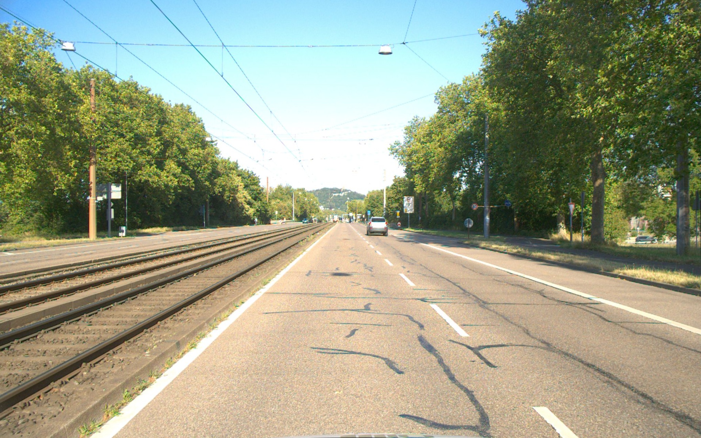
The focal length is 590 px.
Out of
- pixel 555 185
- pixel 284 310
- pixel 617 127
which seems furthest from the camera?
pixel 555 185

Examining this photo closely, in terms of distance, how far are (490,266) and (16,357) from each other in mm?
15152

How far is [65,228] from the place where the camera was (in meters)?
63.8

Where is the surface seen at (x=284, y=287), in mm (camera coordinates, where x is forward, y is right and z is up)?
(12778, -1559, -1495)

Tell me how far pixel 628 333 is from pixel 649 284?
23.5 ft

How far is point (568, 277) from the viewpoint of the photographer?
1601cm

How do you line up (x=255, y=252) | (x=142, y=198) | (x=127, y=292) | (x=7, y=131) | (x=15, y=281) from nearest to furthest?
(x=127, y=292)
(x=15, y=281)
(x=255, y=252)
(x=7, y=131)
(x=142, y=198)

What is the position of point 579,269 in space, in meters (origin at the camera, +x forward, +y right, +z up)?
(18.53, 7.02, -1.63)

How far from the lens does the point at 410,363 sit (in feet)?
20.6

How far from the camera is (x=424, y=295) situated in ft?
38.9

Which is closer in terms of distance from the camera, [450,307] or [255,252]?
[450,307]

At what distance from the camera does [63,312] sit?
10329 mm

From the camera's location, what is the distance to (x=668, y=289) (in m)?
13.4

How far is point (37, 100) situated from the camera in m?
38.1

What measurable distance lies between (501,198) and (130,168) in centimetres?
3940

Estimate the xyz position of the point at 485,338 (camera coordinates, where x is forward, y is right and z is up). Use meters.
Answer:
(7.67, 1.68, -1.52)

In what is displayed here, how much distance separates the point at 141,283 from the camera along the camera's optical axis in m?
14.3

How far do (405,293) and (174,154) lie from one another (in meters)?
65.3

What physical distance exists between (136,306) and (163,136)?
208 ft

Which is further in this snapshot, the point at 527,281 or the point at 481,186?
the point at 481,186

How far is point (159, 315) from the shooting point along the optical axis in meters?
9.05

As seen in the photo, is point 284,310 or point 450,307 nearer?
point 284,310

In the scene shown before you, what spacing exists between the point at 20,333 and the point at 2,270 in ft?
37.2
